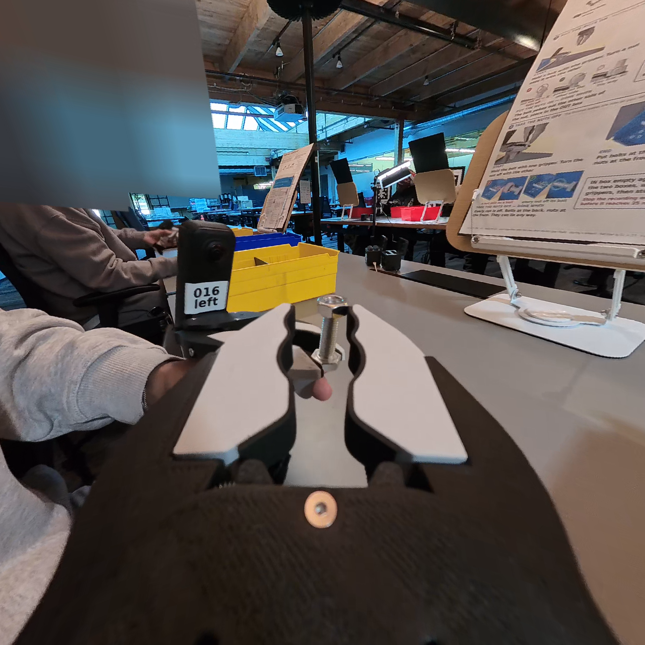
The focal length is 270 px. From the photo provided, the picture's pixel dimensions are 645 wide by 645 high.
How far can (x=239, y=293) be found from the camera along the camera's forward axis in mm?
543

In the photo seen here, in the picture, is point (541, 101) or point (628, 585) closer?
point (628, 585)

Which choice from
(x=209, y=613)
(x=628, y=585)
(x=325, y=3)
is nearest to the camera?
(x=209, y=613)

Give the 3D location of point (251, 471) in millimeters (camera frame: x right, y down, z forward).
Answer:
(-15, 33, 59)

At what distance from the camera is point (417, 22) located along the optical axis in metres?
3.712

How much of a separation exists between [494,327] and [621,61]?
374mm

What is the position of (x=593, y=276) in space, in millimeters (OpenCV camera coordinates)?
(1933, -329, 1929)

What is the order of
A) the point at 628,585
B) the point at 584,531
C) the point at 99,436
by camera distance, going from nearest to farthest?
the point at 628,585 < the point at 584,531 < the point at 99,436

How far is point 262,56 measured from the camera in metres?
4.686

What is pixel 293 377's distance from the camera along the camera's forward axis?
0.154 metres

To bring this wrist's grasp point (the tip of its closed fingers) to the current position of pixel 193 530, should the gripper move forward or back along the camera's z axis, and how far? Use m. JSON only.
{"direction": "back", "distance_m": 0.098}

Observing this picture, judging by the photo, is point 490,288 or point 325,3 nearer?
point 490,288

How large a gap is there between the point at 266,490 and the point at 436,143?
2271 millimetres

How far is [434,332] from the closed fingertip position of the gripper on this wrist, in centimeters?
36.7

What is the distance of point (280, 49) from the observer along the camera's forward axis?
4.415m

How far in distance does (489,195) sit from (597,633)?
20.90 inches

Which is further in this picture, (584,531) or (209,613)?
(584,531)

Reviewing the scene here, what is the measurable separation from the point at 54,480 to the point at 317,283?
50.9 cm

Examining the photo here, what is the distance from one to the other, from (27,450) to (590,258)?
2.287 feet

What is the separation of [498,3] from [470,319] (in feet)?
15.015

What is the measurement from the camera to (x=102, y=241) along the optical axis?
851mm

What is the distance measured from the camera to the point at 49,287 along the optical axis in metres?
0.841

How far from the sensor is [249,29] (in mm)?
3784

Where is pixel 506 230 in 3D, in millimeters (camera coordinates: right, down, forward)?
(283, -141, 416)

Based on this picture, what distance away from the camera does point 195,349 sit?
179mm

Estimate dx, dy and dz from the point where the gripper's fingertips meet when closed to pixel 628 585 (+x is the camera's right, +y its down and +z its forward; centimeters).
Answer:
(17.8, 16.0, 1.2)

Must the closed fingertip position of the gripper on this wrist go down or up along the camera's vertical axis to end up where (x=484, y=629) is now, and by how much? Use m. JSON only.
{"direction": "down", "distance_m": 0.050}
